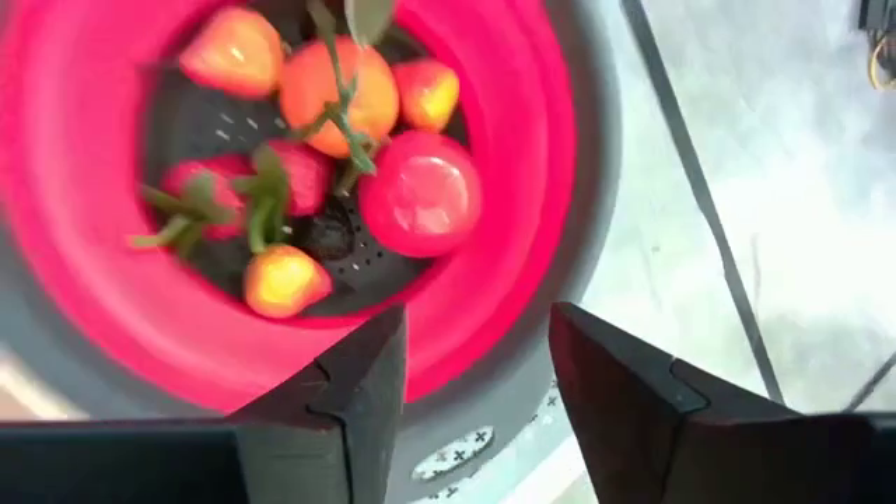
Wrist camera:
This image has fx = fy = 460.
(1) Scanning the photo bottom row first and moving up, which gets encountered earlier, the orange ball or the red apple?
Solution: The red apple.
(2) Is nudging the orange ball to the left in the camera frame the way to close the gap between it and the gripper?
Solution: No.
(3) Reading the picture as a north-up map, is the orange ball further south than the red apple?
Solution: No.
